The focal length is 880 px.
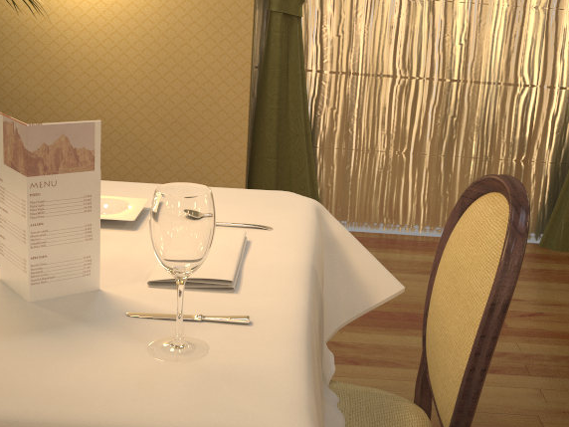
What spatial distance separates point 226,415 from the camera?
106 centimetres

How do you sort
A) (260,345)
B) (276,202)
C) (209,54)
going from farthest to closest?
(209,54), (276,202), (260,345)

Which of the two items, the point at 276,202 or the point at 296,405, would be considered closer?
the point at 296,405

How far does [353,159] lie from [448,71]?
0.63 m

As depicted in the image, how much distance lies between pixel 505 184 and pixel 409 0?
112 inches

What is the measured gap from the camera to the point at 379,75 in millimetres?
4216

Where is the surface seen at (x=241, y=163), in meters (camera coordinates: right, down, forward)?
(-0.20, -0.24, 4.18)

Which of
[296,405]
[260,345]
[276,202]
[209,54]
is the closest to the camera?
[296,405]

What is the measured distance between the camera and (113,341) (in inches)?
49.0

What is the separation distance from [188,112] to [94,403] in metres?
3.13

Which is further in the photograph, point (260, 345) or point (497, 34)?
point (497, 34)

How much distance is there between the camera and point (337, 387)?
173cm

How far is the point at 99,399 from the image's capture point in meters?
1.09

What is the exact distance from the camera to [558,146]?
427cm

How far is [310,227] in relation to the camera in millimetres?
1843

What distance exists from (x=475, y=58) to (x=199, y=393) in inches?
133

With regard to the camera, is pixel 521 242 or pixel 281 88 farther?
pixel 281 88

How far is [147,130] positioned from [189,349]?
3.02 m

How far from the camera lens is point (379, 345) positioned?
10.1 ft

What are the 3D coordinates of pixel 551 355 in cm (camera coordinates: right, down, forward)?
(94, 50, 309)

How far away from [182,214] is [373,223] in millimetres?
3330

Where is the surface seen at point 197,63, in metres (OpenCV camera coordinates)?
(-0.40, -0.69, 4.05)

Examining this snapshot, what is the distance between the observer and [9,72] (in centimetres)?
410
